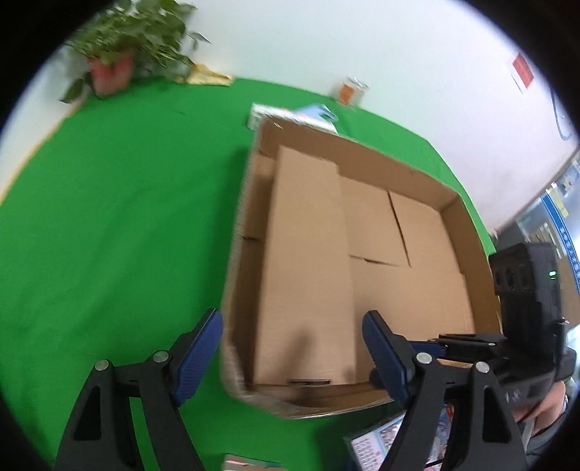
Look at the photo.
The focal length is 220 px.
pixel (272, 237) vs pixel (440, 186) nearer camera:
Pixel (272, 237).
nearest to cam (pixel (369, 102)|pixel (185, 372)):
Pixel (185, 372).
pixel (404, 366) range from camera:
0.065 meters.
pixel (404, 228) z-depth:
0.357 meters.
